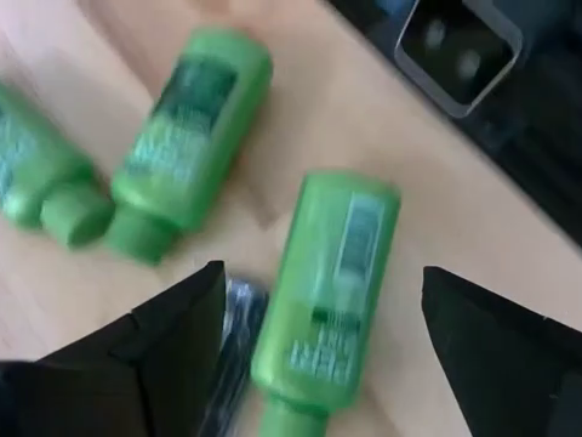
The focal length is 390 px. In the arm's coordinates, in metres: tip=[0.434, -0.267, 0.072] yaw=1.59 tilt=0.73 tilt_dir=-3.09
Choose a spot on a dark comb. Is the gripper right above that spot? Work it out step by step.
Dark comb: at (233, 346)
Where the gripper would land: (320, 313)
Offset right in the picture: about -0.037 m
Offset up in the picture: about -0.009 m
Picture right, in the arm's axes = (cos(yaw), sin(yaw)) = (cos(1.59), sin(1.59)) = (-0.019, 1.000)
Picture up, in the arm's axes = (-sin(yaw), cos(yaw)) = (-1.000, -0.019)
Move = offset right * picture right + offset up * picture up = -0.037 * (-0.019, 1.000) + (-0.009) * (-1.000, -0.019) = (0.010, -0.037) m
Target = tip + move = (0.434, -0.267) + (0.010, -0.037) = (0.444, -0.304) m
Distance to move = sqrt(0.010^2 + (-0.037)^2) = 0.038 m
Lined up (within 0.02 m)? 0.038 >= 0.02, so no
